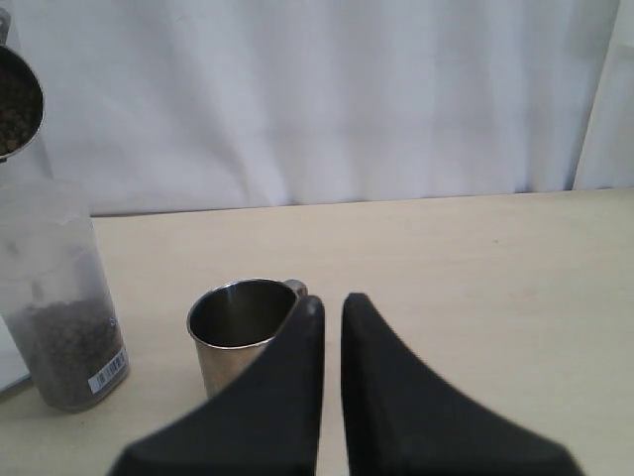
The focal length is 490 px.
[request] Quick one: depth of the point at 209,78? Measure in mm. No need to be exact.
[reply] 617 mm
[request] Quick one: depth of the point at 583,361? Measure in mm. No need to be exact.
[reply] 390 mm
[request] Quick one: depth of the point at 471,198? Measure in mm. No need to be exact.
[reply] 681 mm
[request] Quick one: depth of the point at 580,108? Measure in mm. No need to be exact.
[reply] 596 mm
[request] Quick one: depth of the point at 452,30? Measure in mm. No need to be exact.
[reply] 559 mm
